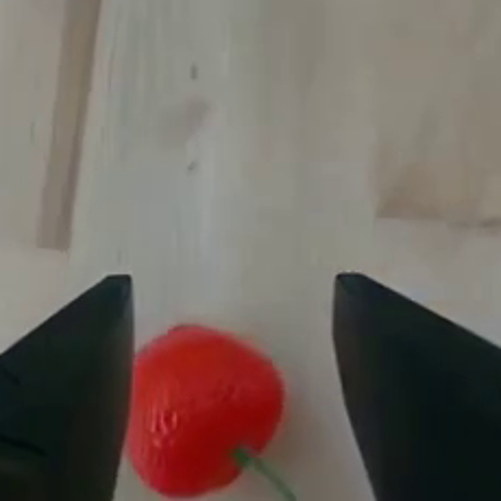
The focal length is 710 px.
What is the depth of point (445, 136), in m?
0.203
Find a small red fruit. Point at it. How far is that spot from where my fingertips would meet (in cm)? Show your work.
Where the fingertips would meet: at (239, 299), depth ≈ 11.0 cm
Small red fruit: at (208, 386), depth ≈ 15.9 cm
Ahead = object depth − fingertip depth = 15.9 − 11.0 = 4.9 cm
Right of the fingertips ≈ -0.2 cm
Down from the fingertips ≈ 2.8 cm
Distance = √(ahead² + right² + down²) = √(4.9² + (-0.2)² + 2.8²) = 5.6 cm
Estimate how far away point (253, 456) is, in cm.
16.3
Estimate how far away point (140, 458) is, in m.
0.158
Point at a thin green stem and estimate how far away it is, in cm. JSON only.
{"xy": [247, 460], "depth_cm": 16.1}
